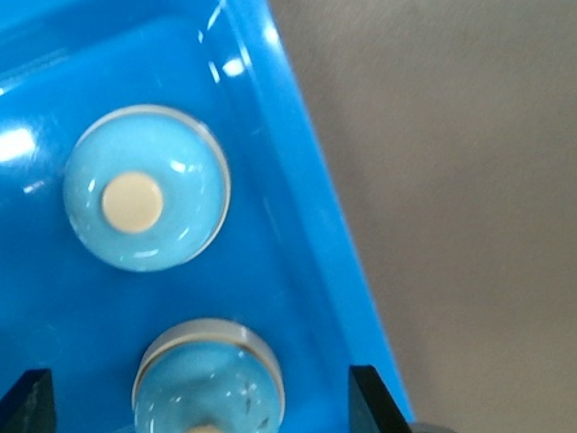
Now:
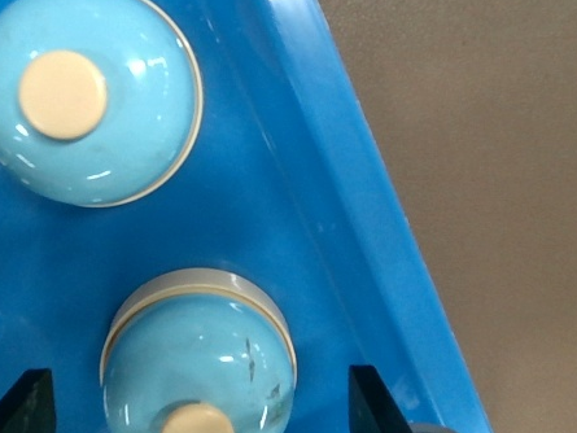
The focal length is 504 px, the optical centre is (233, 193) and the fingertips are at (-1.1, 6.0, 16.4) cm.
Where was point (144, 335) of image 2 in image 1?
[170, 368]
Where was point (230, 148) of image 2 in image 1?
[247, 230]
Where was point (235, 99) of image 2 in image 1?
[255, 194]
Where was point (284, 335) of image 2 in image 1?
[276, 376]
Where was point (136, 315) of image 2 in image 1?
[165, 352]
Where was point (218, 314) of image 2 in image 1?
[226, 359]
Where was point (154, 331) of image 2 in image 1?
[178, 367]
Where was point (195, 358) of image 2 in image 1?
[206, 391]
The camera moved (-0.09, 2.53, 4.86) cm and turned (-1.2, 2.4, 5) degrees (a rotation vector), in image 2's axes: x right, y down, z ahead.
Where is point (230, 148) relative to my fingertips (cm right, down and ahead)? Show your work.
Match in image 1: (247, 230)
Lens distortion: small
Corrected for the turn = (247, 230) rotated by (1.2, -2.4, -5) degrees = (229, 219)
Disparity in y = 219 - 148 = 71 px
Pixels from centre = 219 - 193 = 26 px
Depth = (focal length · move down - pixels from centre · move ahead) / disparity = (504 · 2.53 - 26 · 4.86) / 71 = (1275.12 - 126.36) / 71 = 1148.76 / 71 = 16.2 cm
Right of the camera = (x - centre x) · depth / focal length = (230 - 233) · 16.2 / 504 = -0.1 cm
Down from the camera = (y - centre y) · depth / focal length = (148 - 193) · 16.2 / 504 = -1.4 cm
Offset = (right, down, depth) - fingertips = (-0.1, -1.4, 16.2) - (-1.1, 6.0, 16.4) = (1.0, -7.4, -0.2) cm
Between the fingers? no
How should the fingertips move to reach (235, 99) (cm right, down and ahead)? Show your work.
Match in image 1: (255, 194)
Lens distortion: small
Corrected for the turn = (255, 194) rotated by (1.2, -2.4, -5) degrees = (233, 182)
Disparity in y = 182 - 99 = 83 px
Pixels from centre = 182 - 193 = -11 px
Depth = (focal length · move down - pixels from centre · move ahead) / disparity = (504 · 2.53 - (-11) · 4.86) / 83 = (1275.12 - (-53.46)) / 83 = 1328.58 / 83 = 16.0 cm
Right of the camera = (x - centre x) · depth / focal length = (235 - 233) · 16.0 / 504 = 0.1 cm
Down from the camera = (y - centre y) · depth / focal length = (99 - 193) · 16.0 / 504 = -3.0 cm
Offset = (right, down, depth) - fingertips = (0.1, -3.0, 16.0) - (-1.1, 6.0, 16.4) = (1.2, -9.0, -0.4) cm
Between the fingers? no
